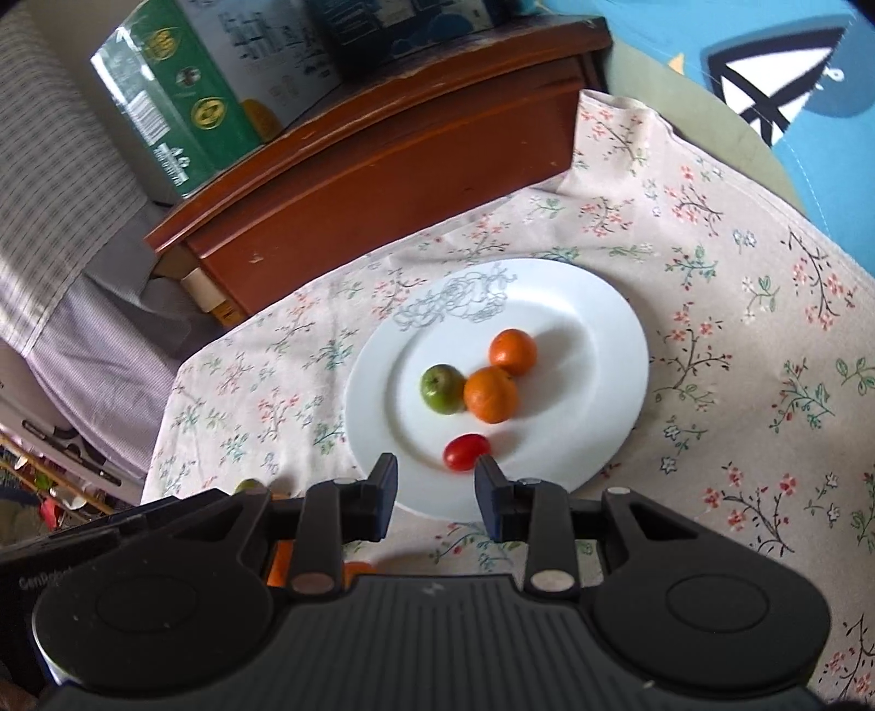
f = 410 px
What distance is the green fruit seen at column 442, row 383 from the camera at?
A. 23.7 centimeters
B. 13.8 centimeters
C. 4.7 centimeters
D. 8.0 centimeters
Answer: A.
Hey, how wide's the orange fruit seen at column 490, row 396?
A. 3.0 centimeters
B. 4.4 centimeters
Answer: A.
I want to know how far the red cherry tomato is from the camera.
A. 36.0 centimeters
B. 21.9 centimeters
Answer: B.
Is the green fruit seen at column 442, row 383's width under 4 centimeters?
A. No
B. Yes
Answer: B.
